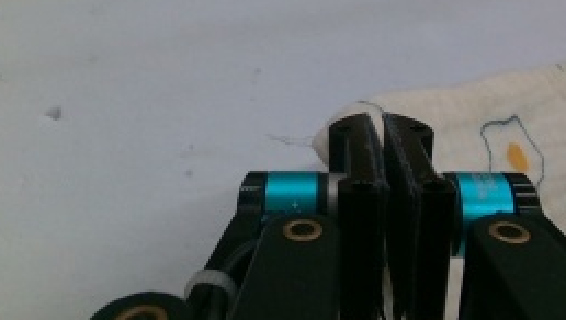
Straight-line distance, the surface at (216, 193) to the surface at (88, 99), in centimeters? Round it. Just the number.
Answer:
7
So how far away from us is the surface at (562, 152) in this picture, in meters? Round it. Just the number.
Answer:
0.20
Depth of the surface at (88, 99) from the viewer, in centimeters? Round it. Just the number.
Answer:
20
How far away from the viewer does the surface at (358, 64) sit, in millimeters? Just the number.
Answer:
232
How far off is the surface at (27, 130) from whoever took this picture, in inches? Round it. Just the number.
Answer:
7
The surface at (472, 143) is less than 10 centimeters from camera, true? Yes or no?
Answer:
No
